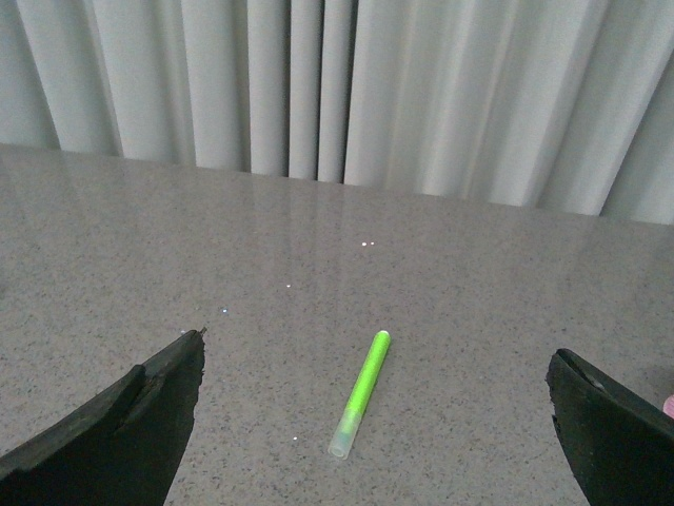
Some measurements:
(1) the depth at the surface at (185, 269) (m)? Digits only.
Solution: 0.49
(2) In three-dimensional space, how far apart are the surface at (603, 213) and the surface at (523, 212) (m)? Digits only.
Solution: 0.19
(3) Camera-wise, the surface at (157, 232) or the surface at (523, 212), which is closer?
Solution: surface at (157, 232)
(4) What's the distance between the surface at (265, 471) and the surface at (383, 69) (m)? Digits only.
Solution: 0.56
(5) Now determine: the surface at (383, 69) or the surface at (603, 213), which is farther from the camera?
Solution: surface at (603, 213)
